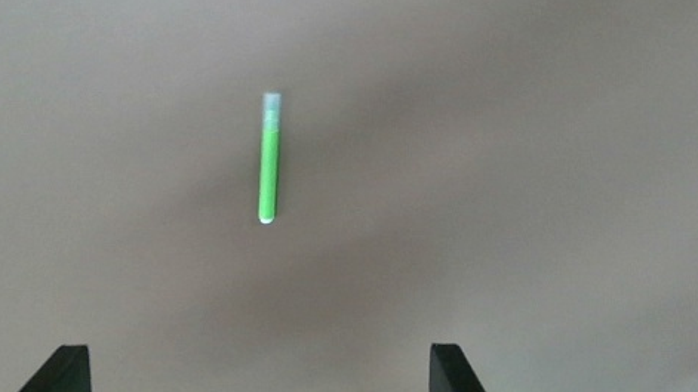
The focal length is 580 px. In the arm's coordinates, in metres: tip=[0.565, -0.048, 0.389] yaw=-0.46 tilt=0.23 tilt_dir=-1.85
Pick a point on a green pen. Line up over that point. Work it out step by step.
Green pen: pixel (271, 99)
Going straight down, the gripper lands at: (268, 75)
Error right in the image ~ 0.003 m
Error up in the image ~ -0.023 m
Image right, in the arm's axes = (cos(yaw), sin(yaw)) = (cos(-0.46), sin(-0.46)) = (0.896, -0.444)
Image up, in the arm's axes = (-sin(yaw), cos(yaw)) = (0.444, 0.896)
Move = error right * image right + error up * image up = 0.003 * (0.896, -0.444) + (-0.023) * (0.444, 0.896) = (-0.008, -0.022) m
New position = tip + move = (0.565, -0.048) + (-0.008, -0.022) = (0.557, -0.070) m
Length of the move = sqrt((-0.008)**2 + (-0.022)**2) = 0.023 m
Lined up already (within 0.02 m)? 0.023 >= 0.02, so no
